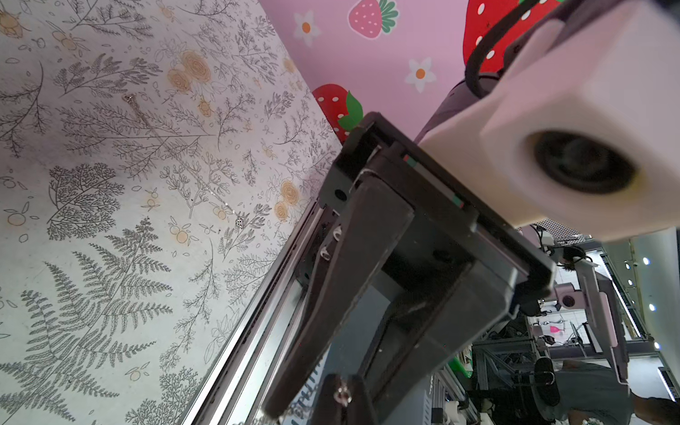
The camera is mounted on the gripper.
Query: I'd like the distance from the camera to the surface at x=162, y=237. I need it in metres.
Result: About 0.315m
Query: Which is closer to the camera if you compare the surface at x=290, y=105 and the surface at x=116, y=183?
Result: The surface at x=116, y=183
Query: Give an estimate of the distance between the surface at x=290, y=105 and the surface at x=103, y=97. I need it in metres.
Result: About 0.298m
